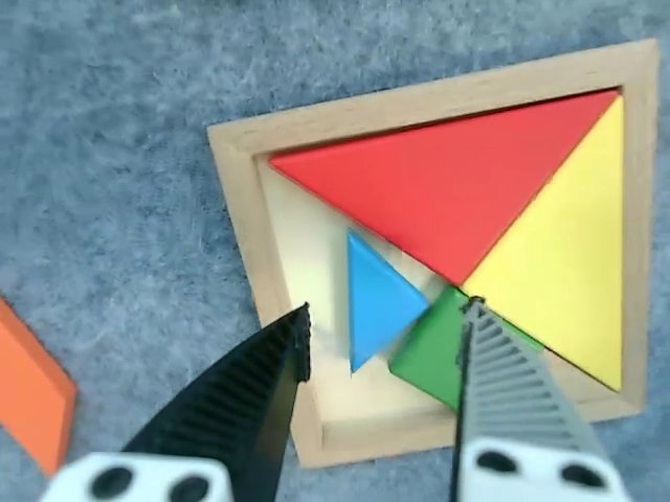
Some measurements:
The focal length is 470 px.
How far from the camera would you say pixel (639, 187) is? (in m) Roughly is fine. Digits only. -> 0.14
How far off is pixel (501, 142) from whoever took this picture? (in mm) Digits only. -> 130
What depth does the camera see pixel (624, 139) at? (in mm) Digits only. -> 130
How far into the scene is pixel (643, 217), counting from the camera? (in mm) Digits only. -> 138
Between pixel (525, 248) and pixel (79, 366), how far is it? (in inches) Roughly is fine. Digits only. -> 6
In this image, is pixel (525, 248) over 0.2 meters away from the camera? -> no
